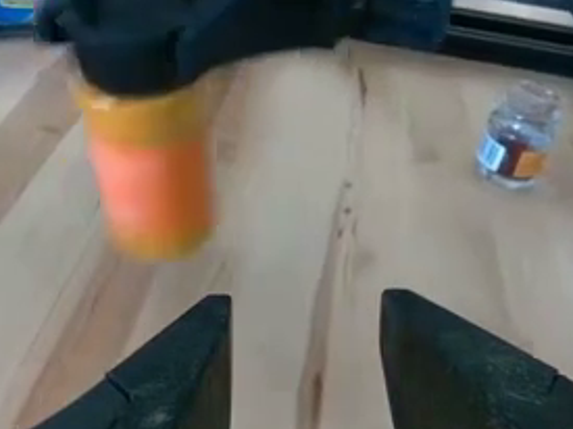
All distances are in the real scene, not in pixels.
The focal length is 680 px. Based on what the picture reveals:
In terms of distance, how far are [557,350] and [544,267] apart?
0.06 metres

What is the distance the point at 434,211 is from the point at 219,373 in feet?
1.12

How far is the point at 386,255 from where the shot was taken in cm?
37.1

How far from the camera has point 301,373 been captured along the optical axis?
0.975 ft

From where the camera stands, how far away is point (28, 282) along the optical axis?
312 mm

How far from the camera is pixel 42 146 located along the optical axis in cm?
40.1

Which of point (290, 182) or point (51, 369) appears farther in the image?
point (290, 182)

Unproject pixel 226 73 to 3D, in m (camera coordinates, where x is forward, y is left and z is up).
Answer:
(0.512, 0.047, 0.108)

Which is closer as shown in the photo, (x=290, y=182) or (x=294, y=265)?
(x=294, y=265)

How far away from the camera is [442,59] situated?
596 millimetres

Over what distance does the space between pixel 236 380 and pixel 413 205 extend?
0.572 ft

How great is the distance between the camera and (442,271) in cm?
36.7

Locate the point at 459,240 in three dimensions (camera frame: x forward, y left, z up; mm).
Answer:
(392, -97, -15)

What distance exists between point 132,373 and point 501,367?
0.135 ft

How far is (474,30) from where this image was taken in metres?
0.61

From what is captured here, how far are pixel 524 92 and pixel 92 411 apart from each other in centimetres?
41.0

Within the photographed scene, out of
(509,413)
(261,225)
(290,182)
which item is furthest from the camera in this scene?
(290,182)

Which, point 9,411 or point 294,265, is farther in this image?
point 294,265

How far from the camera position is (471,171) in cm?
45.2

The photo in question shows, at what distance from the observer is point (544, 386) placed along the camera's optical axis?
0.07 meters

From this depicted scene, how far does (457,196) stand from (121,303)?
0.22 m

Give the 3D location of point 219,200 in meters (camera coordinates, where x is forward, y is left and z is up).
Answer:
(0.386, 0.039, 0.008)

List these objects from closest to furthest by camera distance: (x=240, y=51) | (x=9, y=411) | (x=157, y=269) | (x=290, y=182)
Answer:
(x=240, y=51) < (x=9, y=411) < (x=157, y=269) < (x=290, y=182)
